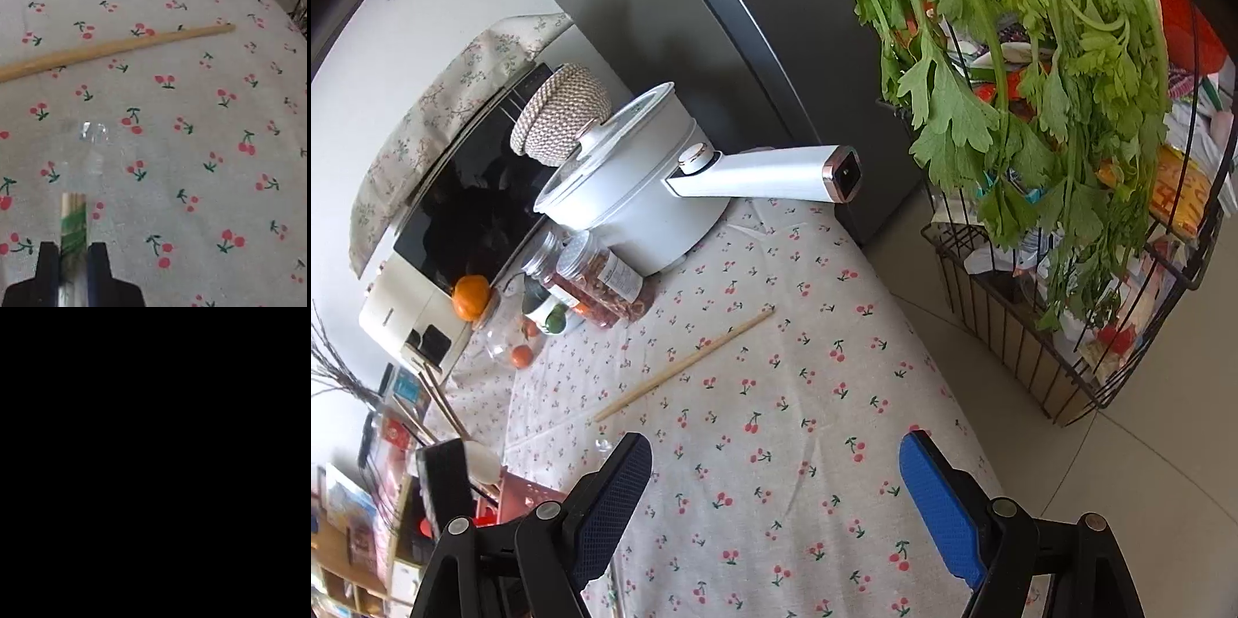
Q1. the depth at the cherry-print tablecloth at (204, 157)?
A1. 21.2cm

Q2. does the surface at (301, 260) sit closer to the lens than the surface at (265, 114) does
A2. yes

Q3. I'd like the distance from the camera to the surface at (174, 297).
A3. 17.1cm

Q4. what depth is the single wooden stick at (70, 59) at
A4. 21.7cm

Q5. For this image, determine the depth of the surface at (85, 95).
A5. 21.1cm

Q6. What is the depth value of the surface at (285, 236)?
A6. 20.2cm

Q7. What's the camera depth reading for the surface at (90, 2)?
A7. 24.7cm

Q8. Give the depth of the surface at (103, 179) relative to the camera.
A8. 19.0cm

